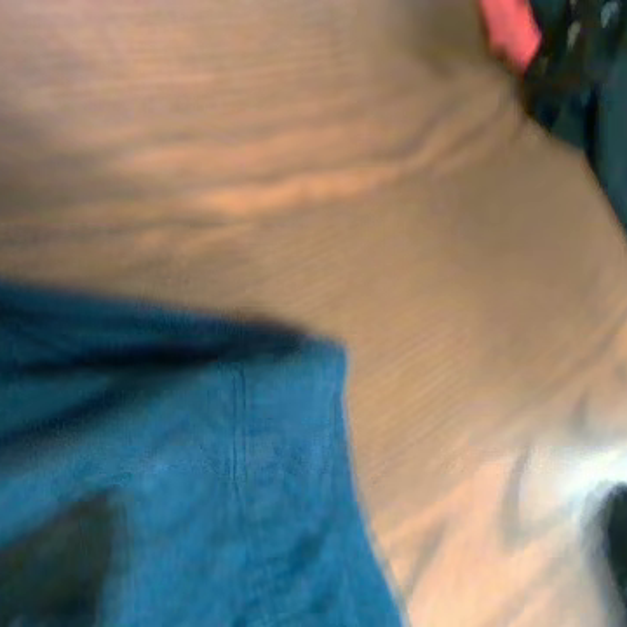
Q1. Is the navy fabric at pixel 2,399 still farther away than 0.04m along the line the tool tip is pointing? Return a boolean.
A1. true

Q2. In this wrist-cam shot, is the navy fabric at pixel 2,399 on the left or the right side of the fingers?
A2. left

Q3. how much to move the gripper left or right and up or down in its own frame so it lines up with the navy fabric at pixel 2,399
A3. 0.127m to the left, 0.043m down

